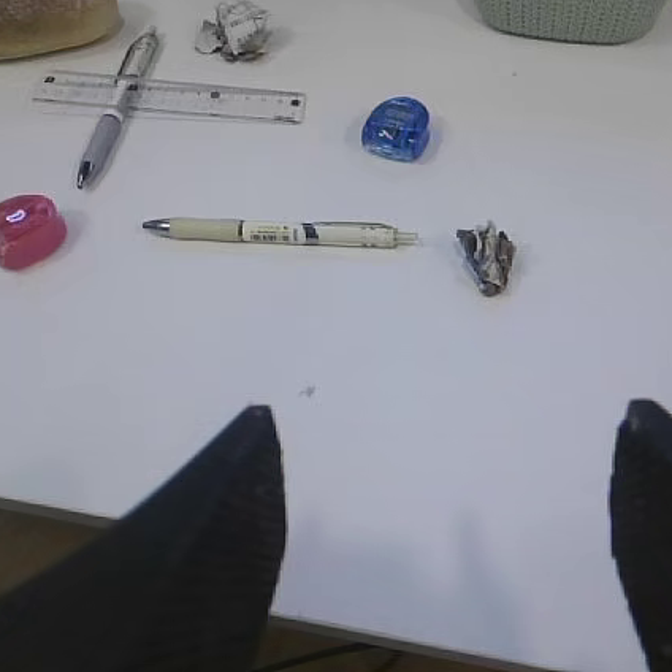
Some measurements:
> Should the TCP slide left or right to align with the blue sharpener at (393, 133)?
left
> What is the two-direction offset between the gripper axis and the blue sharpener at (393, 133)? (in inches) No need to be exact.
left by 1 inch and down by 2 inches
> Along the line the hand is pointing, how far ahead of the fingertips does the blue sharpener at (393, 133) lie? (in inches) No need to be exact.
14 inches
